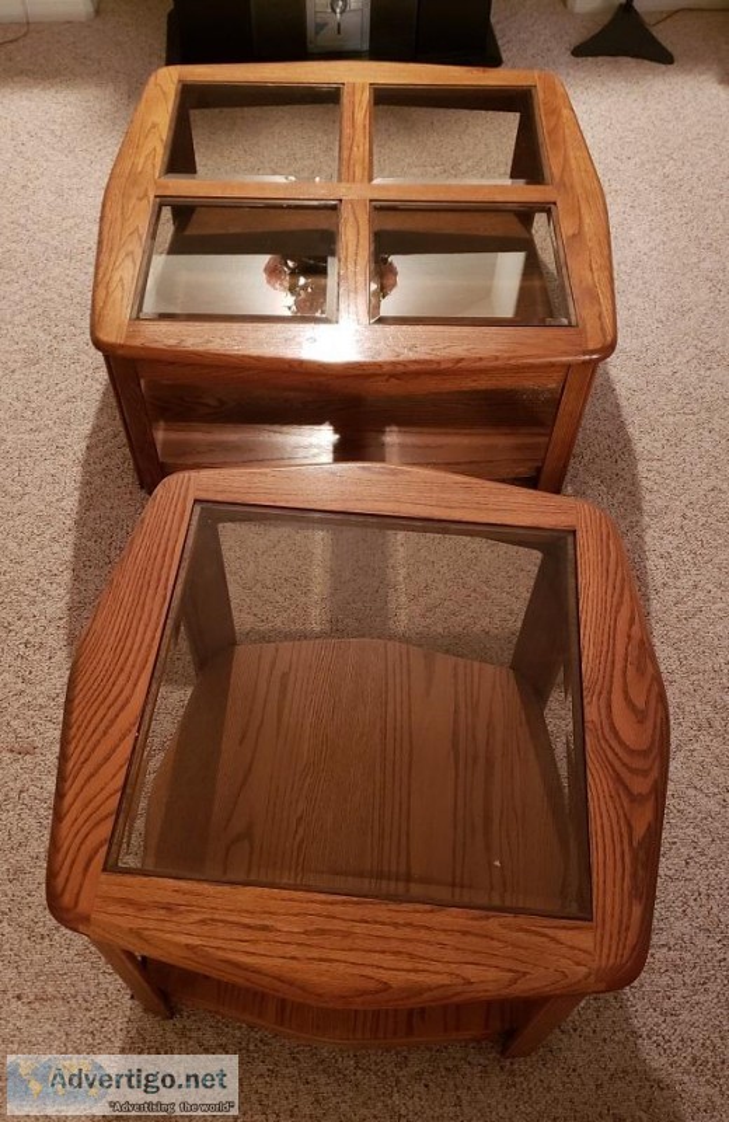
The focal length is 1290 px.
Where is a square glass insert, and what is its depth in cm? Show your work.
Position in the image: (368, 713)
Edges: (149, 696), (582, 730)
Size in the image = √((582 − 149)² + (730 − 696)²) = 434 px
Actual size ≈ 47.7 cm
Distance from the camera = focal length × actual size / size in the image = 1290 × 47.7 / 434 = 141.8 cm
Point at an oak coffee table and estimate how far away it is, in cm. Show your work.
Position in the image: (363, 755)
Edges: (65, 730), (662, 784)
Size in the image = √((662 − 65)² + (784 − 730)²) = 599 px
Actual size ≈ 63.0 cm
Distance from the camera = focal length × actual size / size in the image = 1290 × 63.0 / 599 = 135.7 cm
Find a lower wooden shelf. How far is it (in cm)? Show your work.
Position in the image: (355, 428)
Edges: (153, 425), (548, 434)
Size in the image = √((548 − 153)² + (434 − 425)²) = 395 px
Actual size ≈ 60.2 cm
Distance from the camera = focal length × actual size / size in the image = 1290 × 60.2 / 395 = 196.6 cm
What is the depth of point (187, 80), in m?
2.02
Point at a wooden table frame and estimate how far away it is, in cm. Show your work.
Position in the image: (334, 931)
Edges: (56, 788), (658, 826)
Size in the image = √((658 − 56)² + (826 − 788)²) = 603 px
Actual size ≈ 57.6 cm
Distance from the camera = focal length × actual size / size in the image = 1290 × 57.6 / 603 = 123.2 cm
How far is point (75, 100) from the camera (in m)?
2.71
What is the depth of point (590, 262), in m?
1.74
